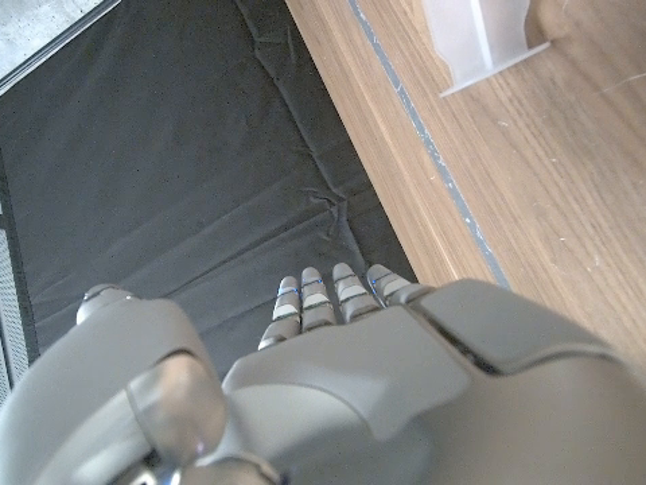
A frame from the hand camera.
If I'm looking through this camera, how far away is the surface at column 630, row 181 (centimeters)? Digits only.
17.7
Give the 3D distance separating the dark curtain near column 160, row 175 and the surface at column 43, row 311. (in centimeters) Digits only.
41.2
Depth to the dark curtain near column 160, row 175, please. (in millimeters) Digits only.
650
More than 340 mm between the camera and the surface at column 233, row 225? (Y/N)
Y.
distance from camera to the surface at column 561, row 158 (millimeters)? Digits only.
206
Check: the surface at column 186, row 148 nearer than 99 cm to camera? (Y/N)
Y.
